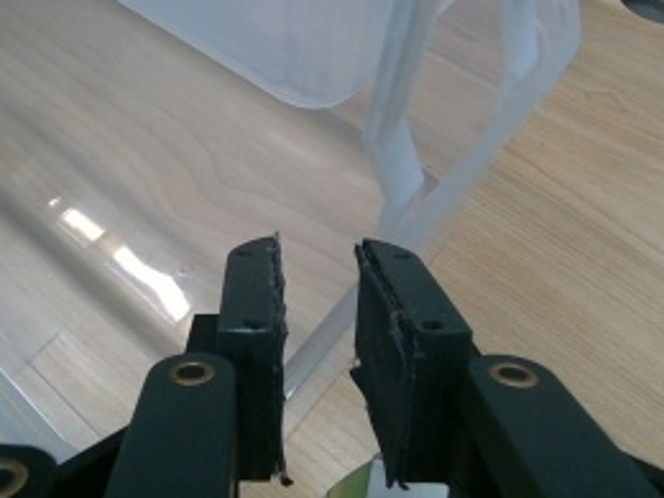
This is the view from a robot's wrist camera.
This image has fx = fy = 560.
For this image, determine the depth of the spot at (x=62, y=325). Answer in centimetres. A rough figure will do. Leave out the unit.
21
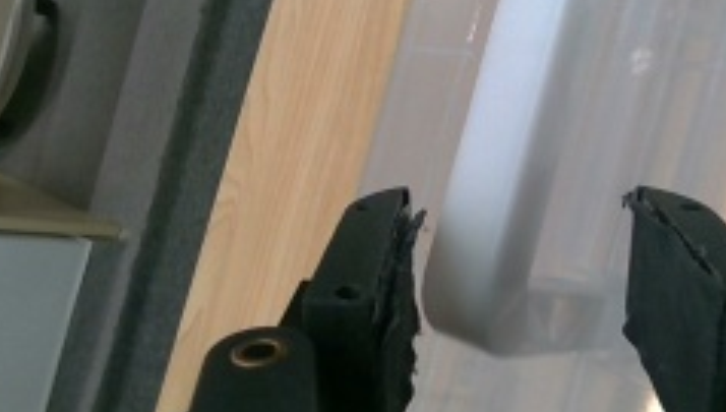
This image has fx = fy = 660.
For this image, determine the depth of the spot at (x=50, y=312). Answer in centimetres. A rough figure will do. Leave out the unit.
147
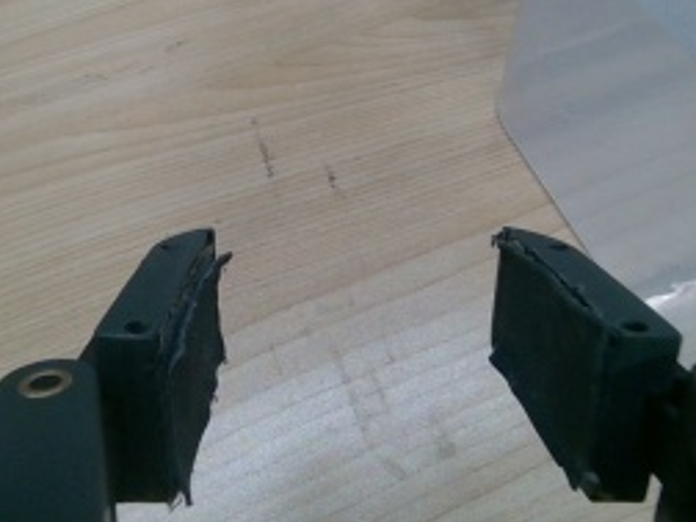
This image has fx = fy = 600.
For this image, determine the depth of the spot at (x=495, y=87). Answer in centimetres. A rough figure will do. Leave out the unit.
24
